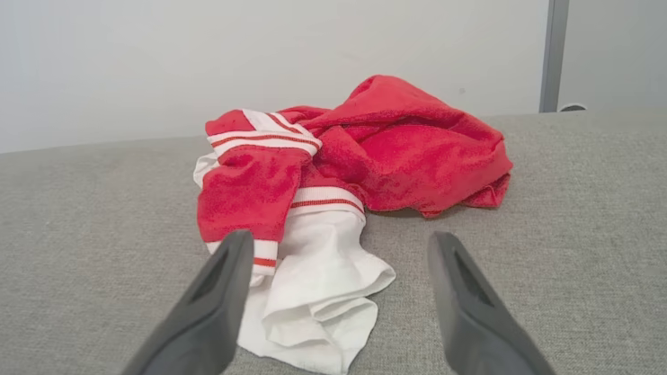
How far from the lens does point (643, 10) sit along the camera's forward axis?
54.0cm

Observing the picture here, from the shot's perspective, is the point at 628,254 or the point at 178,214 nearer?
the point at 628,254

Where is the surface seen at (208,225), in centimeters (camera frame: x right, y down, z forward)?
(-7.1, 2.2, 25.6)

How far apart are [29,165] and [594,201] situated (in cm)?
54.5

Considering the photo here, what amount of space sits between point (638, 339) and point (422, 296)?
0.096 m

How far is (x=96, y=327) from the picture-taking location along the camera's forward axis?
0.256m

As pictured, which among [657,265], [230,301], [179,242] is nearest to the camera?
[230,301]

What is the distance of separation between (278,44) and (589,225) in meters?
0.461

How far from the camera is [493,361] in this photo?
76mm

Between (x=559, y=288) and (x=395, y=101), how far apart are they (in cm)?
14.2

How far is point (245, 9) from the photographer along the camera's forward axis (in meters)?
0.580

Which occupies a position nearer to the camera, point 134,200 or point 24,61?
point 134,200

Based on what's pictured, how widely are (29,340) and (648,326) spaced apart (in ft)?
1.052

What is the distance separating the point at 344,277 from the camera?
0.219 meters

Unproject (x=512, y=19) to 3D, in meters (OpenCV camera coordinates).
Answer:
(0.220, -0.206, 0.536)

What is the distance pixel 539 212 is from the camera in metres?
0.271

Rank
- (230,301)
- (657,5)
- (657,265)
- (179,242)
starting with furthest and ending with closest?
1. (657,5)
2. (179,242)
3. (657,265)
4. (230,301)

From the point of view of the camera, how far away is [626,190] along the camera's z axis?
27.9 centimetres

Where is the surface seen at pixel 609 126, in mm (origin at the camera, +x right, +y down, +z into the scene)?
(224, -50, 357)

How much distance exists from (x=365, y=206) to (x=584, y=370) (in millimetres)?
153

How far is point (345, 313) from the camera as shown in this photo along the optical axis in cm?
22.3

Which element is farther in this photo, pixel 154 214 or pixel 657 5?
pixel 657 5

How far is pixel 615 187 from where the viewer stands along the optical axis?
0.282 meters
